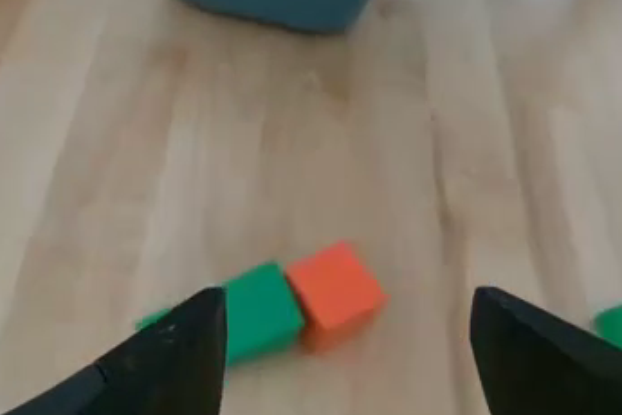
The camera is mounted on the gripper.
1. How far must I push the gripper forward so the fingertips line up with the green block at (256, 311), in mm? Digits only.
105
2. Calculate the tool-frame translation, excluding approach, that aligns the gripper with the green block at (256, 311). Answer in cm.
left: 2.4, down: 5.5
